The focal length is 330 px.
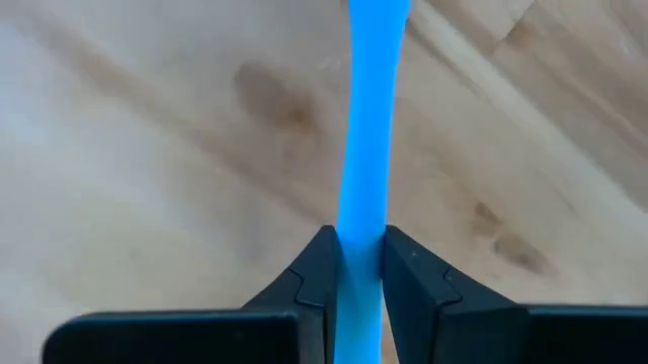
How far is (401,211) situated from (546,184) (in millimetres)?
69

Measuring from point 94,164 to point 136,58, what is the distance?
0.145 ft

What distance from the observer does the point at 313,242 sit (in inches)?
3.54

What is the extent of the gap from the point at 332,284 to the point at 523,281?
13.3 cm

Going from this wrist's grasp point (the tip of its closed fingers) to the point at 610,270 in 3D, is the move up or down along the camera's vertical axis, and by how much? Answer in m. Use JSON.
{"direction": "down", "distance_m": 0.026}

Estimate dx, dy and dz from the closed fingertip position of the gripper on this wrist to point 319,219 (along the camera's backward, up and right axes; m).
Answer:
(-0.031, 0.002, -0.015)

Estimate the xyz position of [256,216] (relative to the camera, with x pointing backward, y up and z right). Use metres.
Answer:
(-0.137, -0.015, -0.031)

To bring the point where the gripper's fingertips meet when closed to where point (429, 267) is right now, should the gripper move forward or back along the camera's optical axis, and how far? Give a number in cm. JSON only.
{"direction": "back", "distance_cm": 3.5}

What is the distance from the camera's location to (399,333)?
81 mm

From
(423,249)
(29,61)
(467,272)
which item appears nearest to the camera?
(423,249)

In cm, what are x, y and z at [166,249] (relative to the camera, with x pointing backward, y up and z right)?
(-13.6, -2.8, -6.8)

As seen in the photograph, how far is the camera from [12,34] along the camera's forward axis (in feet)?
0.37

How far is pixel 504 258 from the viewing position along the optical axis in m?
0.15

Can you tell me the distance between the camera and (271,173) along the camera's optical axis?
134 mm

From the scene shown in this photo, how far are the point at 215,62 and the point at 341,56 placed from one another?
4.8 centimetres

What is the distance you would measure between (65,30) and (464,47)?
0.15 metres

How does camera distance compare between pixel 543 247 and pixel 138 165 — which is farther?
pixel 543 247

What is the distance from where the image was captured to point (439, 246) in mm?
149

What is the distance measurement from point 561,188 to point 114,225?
7.68 inches

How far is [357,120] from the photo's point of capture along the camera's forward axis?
99mm

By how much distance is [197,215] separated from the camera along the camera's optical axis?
0.441ft

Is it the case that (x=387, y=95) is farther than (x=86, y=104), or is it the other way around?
(x=86, y=104)

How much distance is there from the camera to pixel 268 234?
0.14 metres

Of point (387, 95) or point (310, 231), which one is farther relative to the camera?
point (310, 231)

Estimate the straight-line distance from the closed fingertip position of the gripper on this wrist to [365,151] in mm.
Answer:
30

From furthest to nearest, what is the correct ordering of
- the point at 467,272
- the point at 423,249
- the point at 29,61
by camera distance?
the point at 467,272
the point at 29,61
the point at 423,249

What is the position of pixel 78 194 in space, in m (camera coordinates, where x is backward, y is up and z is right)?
(-0.128, -0.005, -0.099)
